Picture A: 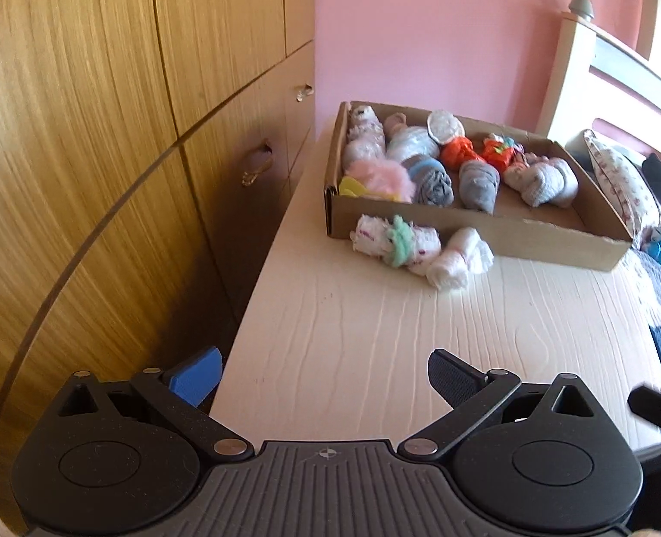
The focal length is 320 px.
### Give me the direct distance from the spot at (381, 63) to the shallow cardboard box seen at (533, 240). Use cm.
67.7 centimetres.

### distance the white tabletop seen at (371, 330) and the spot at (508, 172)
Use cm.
25.6 centimetres.

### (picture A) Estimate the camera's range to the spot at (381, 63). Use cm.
69.4 centimetres.

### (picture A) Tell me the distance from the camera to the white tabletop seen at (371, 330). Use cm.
20.5 centimetres.

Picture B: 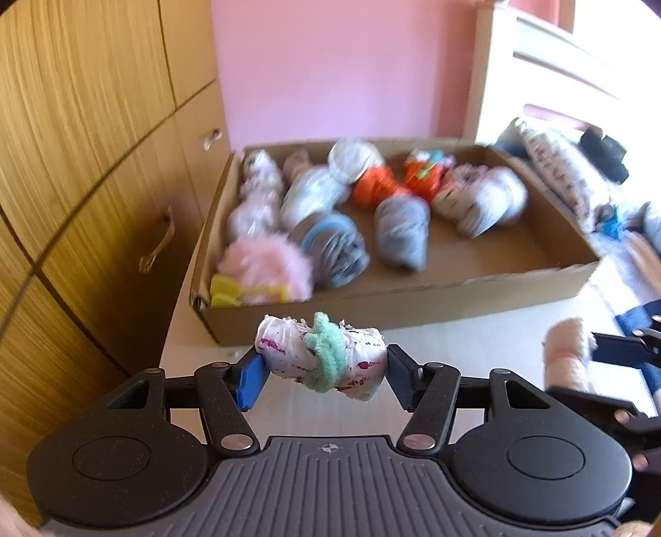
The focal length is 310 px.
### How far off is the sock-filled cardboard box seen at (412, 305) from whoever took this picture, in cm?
18.0 centimetres.

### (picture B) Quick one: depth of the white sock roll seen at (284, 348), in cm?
12.6 centimetres.

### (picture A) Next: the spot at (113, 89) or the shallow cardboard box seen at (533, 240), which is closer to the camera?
The spot at (113, 89).

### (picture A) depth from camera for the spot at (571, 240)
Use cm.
22.6 centimetres.

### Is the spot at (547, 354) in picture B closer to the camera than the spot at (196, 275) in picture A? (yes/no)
Yes.

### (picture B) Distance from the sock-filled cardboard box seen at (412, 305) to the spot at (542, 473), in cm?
13.9 centimetres.

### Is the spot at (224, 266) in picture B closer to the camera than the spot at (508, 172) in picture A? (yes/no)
Yes.

